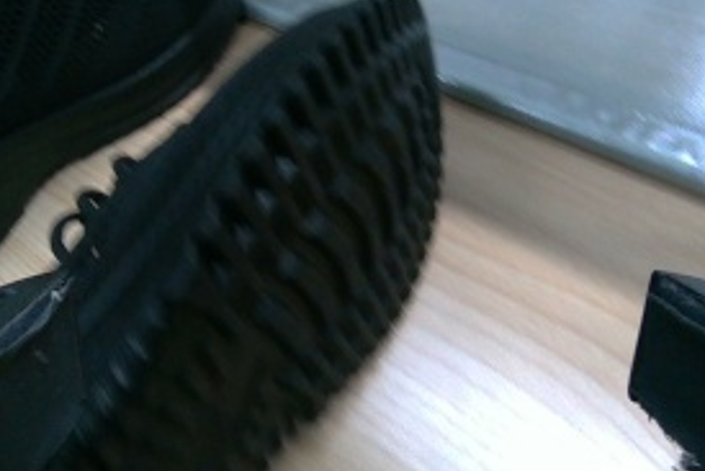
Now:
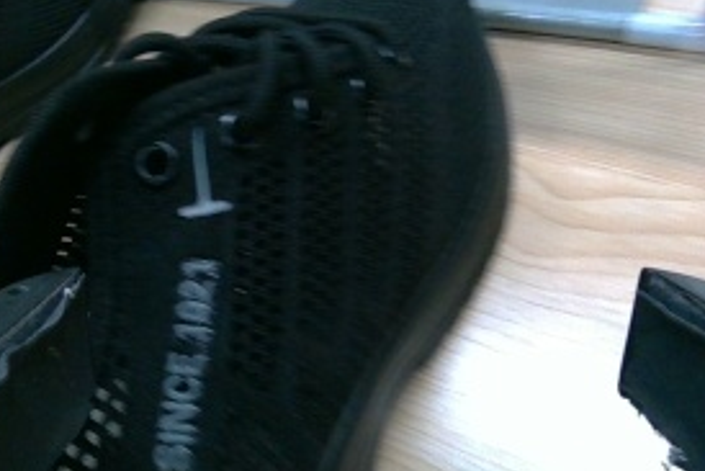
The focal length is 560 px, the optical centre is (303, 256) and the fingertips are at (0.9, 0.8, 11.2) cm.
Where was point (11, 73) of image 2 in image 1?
[98, 91]
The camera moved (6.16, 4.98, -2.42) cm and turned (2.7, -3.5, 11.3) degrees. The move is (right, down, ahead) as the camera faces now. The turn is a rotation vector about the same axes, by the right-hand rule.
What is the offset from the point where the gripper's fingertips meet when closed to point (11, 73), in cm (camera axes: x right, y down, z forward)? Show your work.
Match in image 1: (98, 91)
Lens distortion: small
Corrected for the turn = (98, 91) rotated by (-2.7, 3.5, -11.3) degrees = (113, 161)
Parallax in x = 113 - 11 = 102 px
Pixels from centre = 113 - 303 = -190 px
Depth = (focal length * move right - pixels from centre * move ahead) / parallax = (560 * 6.16 - (-190) * (-2.42)) / 102 = (3449.6 - 459.8) / 102 = 2989.8 / 102 = 29.3 cm
Right of the camera: about -15.4 cm
Down from the camera: about -9.7 cm
Offset = (right, down, depth) - fingertips = (-15.4, -9.7, 29.3) - (0.9, 0.8, 11.2) = (-16.3, -10.5, 18.1) cm
Would the fingertips close on that exact spot? no
